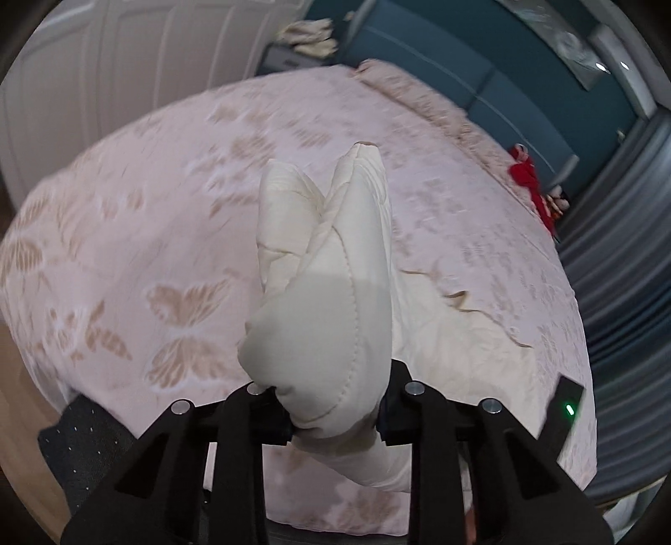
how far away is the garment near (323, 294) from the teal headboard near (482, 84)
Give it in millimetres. The garment near (323, 294) lies at a distance from the teal headboard near (482, 84) of about 1939 mm.
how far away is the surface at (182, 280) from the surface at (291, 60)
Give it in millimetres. The surface at (182, 280) lies at a distance from the surface at (291, 60) of about 1739 mm.
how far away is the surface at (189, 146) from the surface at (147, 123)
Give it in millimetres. The surface at (189, 146) lies at a distance from the surface at (147, 123) of about 132 mm.
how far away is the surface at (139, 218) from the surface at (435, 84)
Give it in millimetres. The surface at (139, 218) lies at a distance from the surface at (435, 84) of about 1751 mm.
